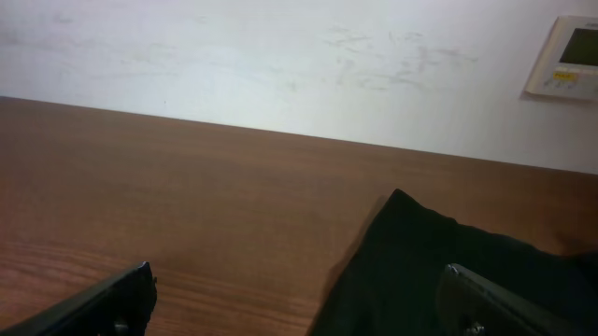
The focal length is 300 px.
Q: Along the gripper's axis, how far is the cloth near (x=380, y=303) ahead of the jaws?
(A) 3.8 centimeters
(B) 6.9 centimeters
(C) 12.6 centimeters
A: C
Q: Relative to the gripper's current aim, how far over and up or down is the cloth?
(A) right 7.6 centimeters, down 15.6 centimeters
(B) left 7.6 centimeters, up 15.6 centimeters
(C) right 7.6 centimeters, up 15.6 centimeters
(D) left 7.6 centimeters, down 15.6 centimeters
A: A
